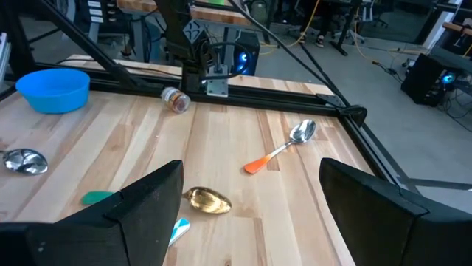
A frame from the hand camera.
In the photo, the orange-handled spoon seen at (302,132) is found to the right of the gripper.
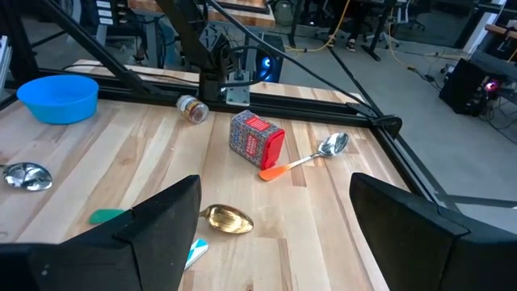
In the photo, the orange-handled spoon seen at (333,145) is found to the right of the gripper.
